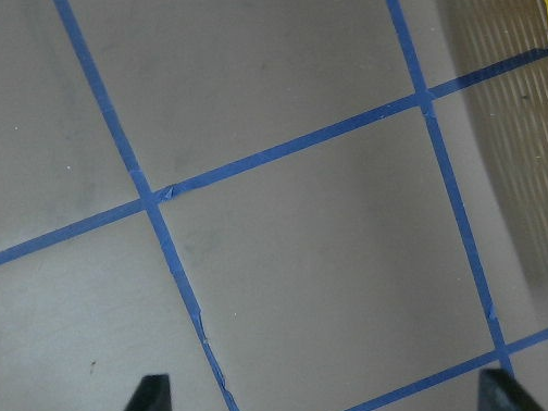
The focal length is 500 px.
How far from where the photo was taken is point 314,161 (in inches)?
16.10

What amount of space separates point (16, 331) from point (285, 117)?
0.277 metres

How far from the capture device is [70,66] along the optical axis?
0.383 meters

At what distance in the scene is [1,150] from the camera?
0.389 metres

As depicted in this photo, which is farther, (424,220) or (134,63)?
(424,220)

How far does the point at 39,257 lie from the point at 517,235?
0.399 metres

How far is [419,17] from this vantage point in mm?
396

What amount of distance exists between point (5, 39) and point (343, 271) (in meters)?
0.318

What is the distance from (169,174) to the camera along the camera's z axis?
40.2 cm

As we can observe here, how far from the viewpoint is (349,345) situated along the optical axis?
43.8 centimetres

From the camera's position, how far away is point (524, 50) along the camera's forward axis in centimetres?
40.6

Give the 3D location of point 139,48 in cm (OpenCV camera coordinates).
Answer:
(-10.2, -12.0, 38.4)

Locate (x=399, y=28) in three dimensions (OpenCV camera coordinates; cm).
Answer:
(10.0, -14.1, 39.6)

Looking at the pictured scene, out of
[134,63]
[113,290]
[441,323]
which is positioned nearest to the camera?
[134,63]

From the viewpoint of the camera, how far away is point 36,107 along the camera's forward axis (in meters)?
0.386

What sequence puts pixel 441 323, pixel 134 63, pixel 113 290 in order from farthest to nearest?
1. pixel 441 323
2. pixel 113 290
3. pixel 134 63

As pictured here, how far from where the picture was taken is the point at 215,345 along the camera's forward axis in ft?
1.406

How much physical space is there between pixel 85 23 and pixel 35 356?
0.268m

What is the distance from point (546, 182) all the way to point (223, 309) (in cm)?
29.8

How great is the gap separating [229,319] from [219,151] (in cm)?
14.1

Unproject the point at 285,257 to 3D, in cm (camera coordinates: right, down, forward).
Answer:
(1.0, 4.3, 42.0)

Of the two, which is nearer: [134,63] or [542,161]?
[134,63]

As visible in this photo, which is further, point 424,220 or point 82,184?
point 424,220
